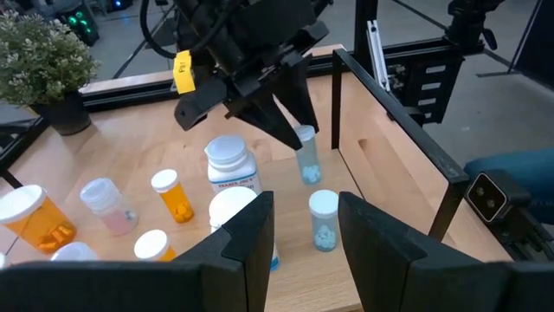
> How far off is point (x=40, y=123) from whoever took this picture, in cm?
59.6
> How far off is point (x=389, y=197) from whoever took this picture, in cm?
35.1
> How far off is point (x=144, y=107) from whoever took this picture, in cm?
63.7
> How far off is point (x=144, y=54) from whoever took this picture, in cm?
342.6
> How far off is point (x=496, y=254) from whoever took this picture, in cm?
29.0
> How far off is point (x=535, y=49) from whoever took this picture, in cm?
231.0
